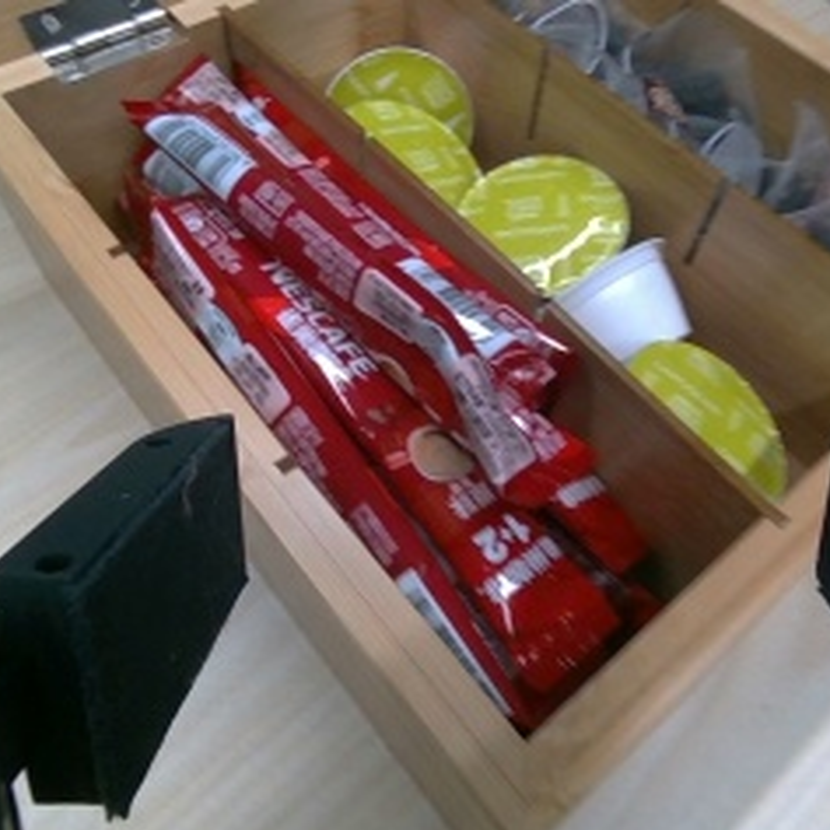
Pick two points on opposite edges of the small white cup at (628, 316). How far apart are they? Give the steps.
True size: about 2.5 cm
Edges: (606, 265), (643, 348)
Size in the image = sqrt((643 - 606)^2 + (348 - 265)^2) = 91 px
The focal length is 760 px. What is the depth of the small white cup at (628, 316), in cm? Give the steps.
Distance = focal length * true size / size in the image = 760 * 2.5 / 91 = 20.9 cm
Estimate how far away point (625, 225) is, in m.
0.23
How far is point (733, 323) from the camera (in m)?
0.23
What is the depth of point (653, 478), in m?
0.18
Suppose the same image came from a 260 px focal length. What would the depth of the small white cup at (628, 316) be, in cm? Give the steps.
Distance = focal length * true size / size in the image = 260 * 2.5 / 91 = 7.1 cm
